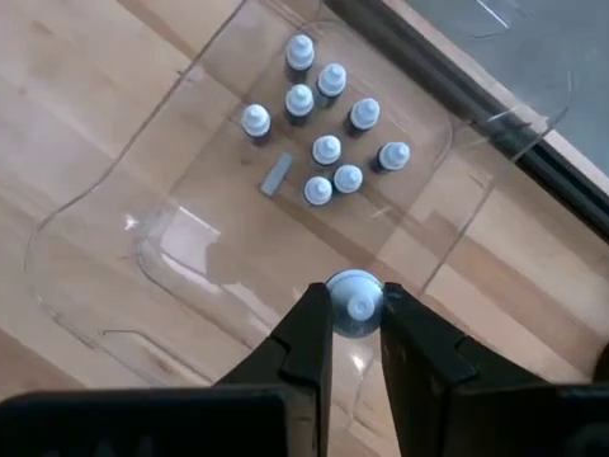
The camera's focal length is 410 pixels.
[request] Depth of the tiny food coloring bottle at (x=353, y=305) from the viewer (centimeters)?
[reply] 10.3 centimeters
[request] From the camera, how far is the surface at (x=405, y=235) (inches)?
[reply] 12.2 inches
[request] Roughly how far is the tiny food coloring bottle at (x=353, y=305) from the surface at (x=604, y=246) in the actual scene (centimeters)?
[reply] 32.3 centimeters
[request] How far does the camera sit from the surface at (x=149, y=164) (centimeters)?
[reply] 28.8 centimeters
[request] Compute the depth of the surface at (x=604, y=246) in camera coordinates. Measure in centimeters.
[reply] 32.5 centimeters
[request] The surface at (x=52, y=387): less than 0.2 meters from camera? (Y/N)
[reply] N
